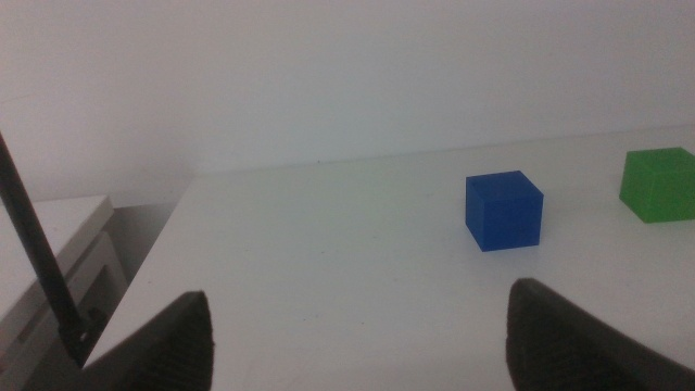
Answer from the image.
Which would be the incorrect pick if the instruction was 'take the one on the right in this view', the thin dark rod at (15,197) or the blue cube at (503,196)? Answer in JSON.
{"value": "the thin dark rod"}
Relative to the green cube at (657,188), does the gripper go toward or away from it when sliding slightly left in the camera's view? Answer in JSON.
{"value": "away from"}
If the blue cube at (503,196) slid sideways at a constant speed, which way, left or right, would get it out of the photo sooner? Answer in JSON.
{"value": "right"}
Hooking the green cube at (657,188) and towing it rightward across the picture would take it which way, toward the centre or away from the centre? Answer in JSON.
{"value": "away from the centre"}
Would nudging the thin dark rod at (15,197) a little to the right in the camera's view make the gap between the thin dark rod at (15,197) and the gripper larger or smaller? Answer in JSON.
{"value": "smaller"}
